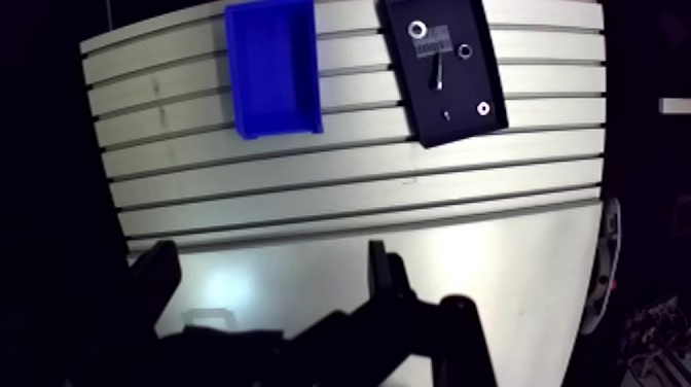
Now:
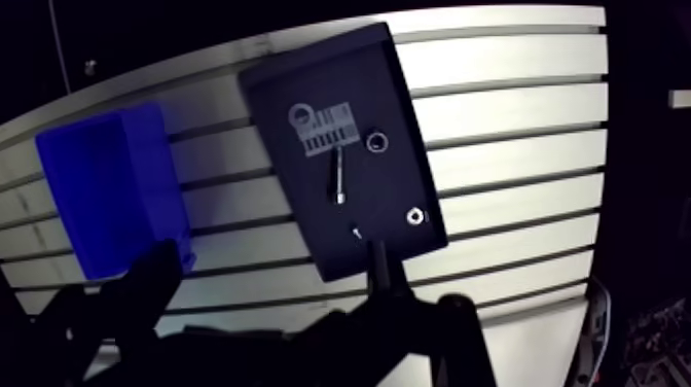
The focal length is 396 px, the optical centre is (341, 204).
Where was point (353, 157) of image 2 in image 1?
[448, 60]
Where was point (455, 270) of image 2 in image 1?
[508, 157]
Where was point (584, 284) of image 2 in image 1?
[598, 188]
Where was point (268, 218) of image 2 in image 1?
[384, 102]
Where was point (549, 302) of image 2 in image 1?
[574, 199]
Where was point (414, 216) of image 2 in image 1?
[483, 108]
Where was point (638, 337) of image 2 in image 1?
[633, 331]
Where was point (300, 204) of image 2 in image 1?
[411, 87]
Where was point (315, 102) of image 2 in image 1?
[426, 21]
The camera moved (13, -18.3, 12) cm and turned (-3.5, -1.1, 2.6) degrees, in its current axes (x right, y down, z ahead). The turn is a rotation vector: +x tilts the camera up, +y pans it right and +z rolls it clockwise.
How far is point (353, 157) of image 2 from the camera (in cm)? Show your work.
In image 1: (448, 60)
Lens distortion: too large to triangulate
Depth by eye ≈ 35.0 cm
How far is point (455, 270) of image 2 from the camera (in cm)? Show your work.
In image 1: (508, 157)
Lens distortion: too large to triangulate
Depth by eye ≈ 40.9 cm
